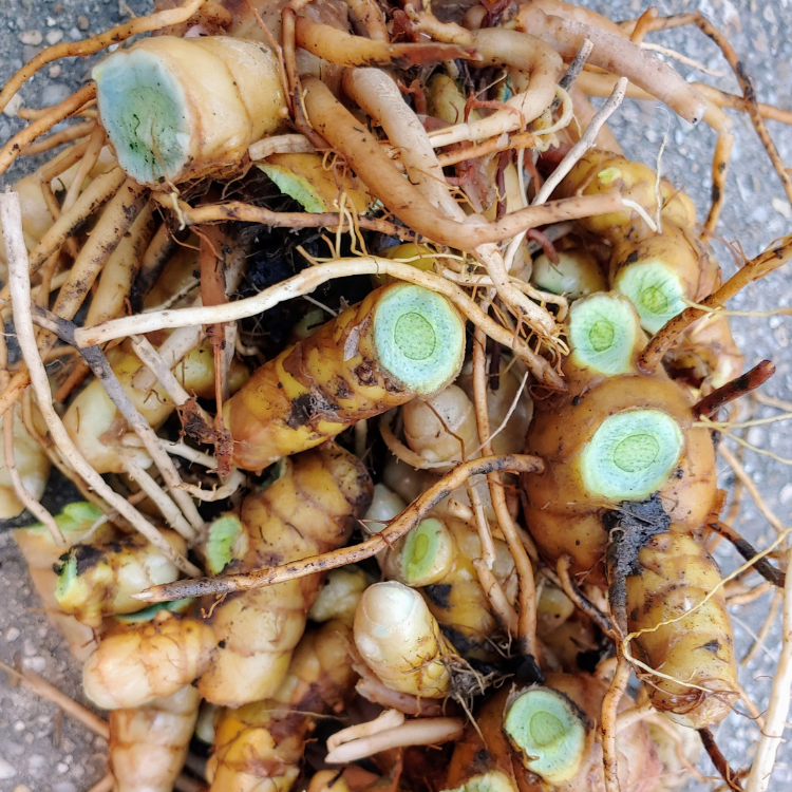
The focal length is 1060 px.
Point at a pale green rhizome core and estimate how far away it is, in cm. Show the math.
Pixel: (144, 115)
Endpoints: (121, 52), (166, 178)
Apparent size = sqrt((166 - 121)^2 + (178 - 52)^2) = 134 px
Actual size ≈ 2.9 cm
Distance from the camera = focal length * actual size / apparent size = 1060 * 2.9 / 134 = 22.9 cm
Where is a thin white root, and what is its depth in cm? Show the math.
Pixel: (398, 738)
Endpoints: (325, 757), (464, 722)
Apparent size = sqrt((464 - 325)^2 + (757 - 722)^2) = 143 px
Actual size ≈ 4.0 cm
Distance from the camera = focal length * actual size / apparent size = 1060 * 4.0 / 143 = 29.7 cm
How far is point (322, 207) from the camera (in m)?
0.253
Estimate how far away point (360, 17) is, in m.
0.260
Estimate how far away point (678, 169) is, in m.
0.366
